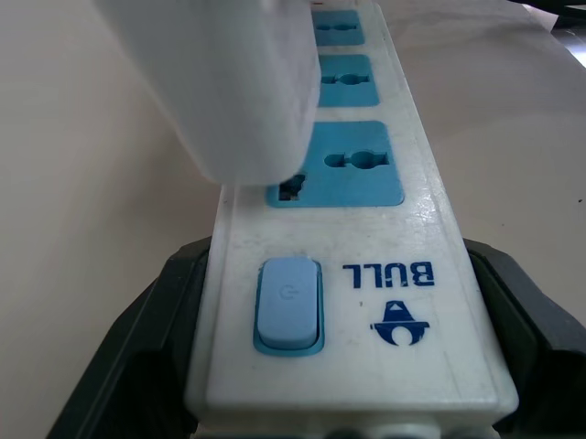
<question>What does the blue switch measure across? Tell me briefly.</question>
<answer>12 millimeters</answer>
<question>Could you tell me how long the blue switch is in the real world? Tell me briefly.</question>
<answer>Around 18 millimeters long.</answer>
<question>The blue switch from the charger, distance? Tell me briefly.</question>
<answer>Just about 39 millimeters.</answer>
